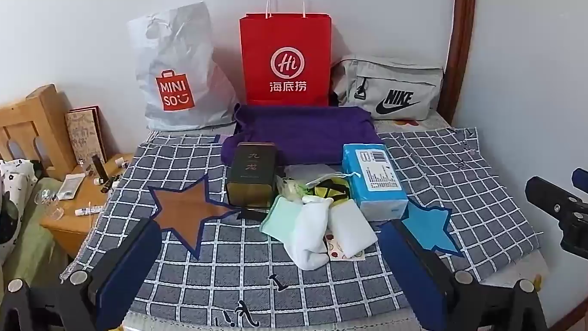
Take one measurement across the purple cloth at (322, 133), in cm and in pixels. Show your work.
Real span ≈ 34.1 cm
Endpoints: (233, 134), (376, 133)
Span in the image = √((376 − 233)² + (134 − 133)²) = 143 px
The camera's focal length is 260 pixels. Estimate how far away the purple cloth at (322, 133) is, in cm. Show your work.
Depth = focal length × real span ÷ span in the image = 260 × 34.1 ÷ 143 = 62.0 cm
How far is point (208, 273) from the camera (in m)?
0.35
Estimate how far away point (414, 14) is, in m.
0.68
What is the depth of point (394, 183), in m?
0.42
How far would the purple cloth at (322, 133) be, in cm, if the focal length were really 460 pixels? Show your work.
Depth = focal length × real span ÷ span in the image = 460 × 34.1 ÷ 143 = 109.7 cm
